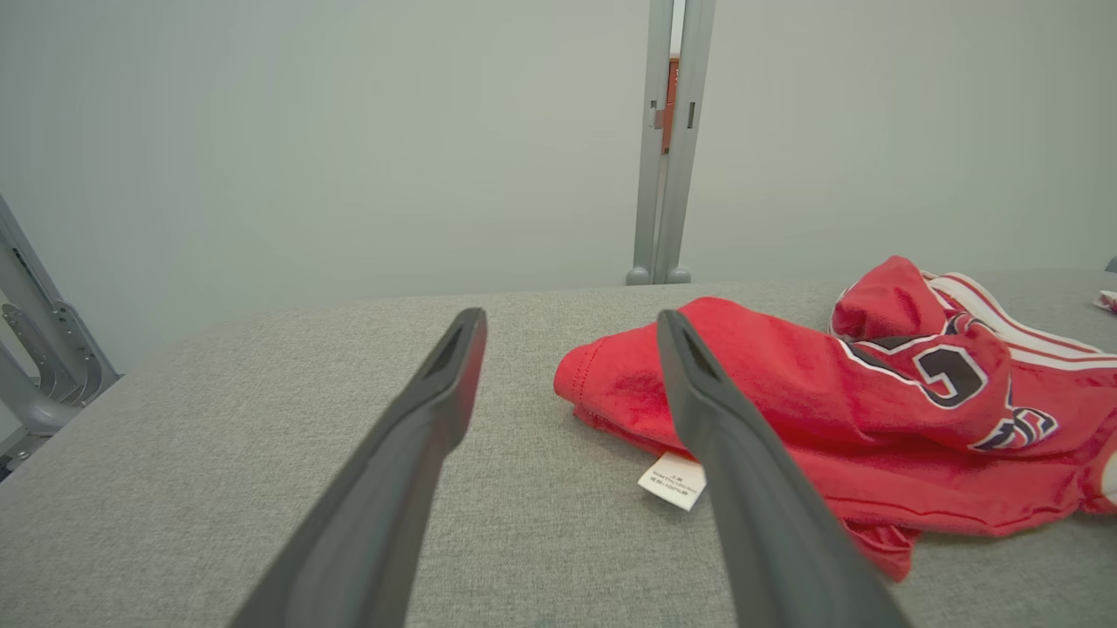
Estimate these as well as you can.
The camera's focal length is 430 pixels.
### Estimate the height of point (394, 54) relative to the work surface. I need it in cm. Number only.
20.5

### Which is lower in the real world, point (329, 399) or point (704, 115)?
point (329, 399)

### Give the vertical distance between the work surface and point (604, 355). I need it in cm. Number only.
4.9

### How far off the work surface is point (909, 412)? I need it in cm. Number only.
3.3

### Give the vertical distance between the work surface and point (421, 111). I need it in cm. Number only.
13.4

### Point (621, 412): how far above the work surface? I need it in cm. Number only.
3.2

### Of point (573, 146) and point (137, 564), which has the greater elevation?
point (573, 146)

